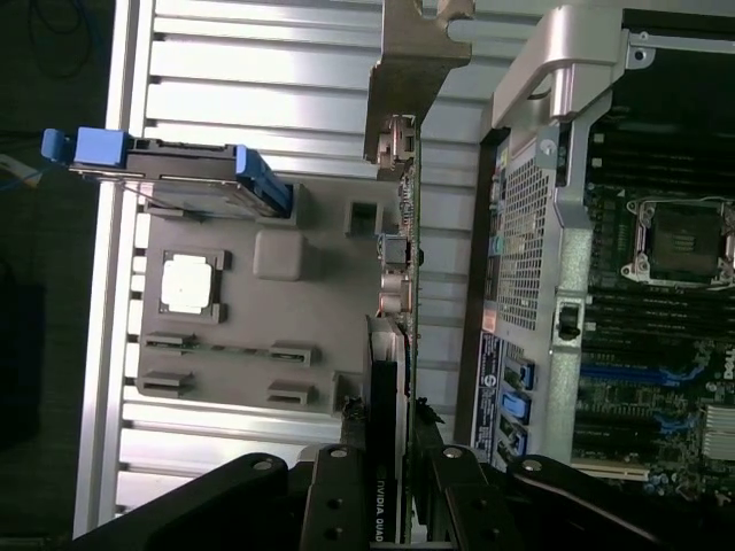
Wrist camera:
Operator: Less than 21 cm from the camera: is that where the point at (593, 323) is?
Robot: No
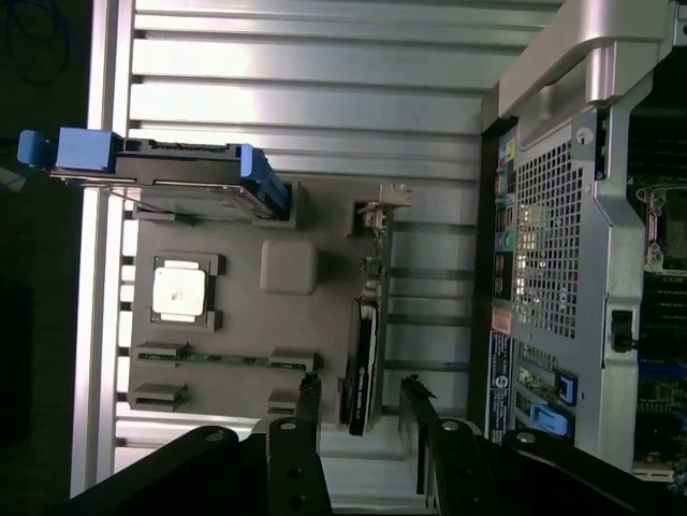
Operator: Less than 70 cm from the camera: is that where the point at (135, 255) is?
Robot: Yes
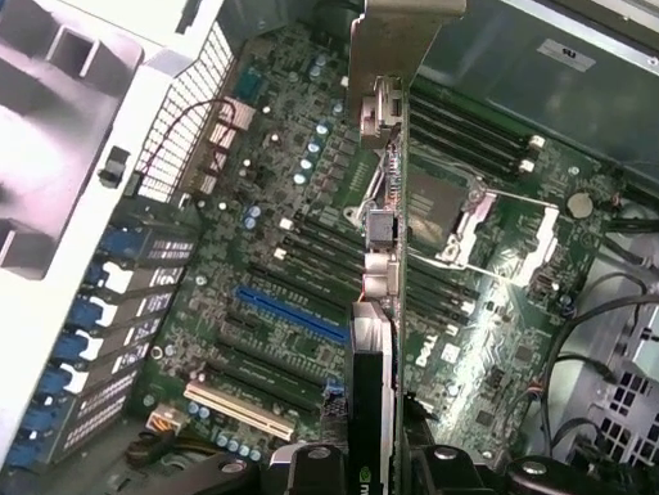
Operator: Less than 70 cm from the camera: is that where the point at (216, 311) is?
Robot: Yes
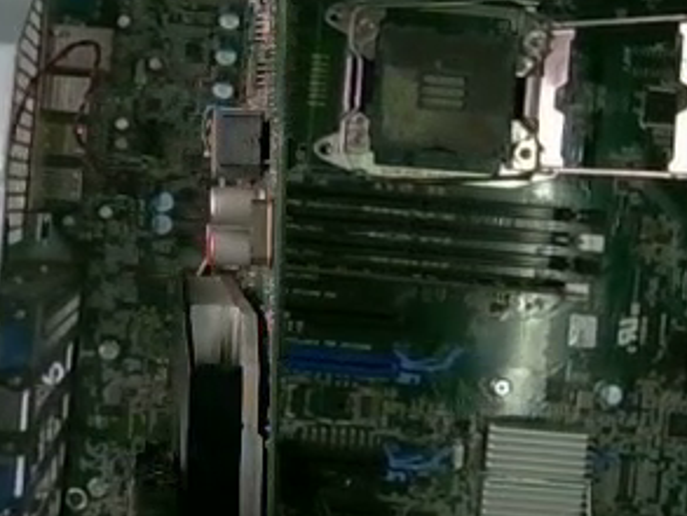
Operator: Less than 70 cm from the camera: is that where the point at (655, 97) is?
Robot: Yes
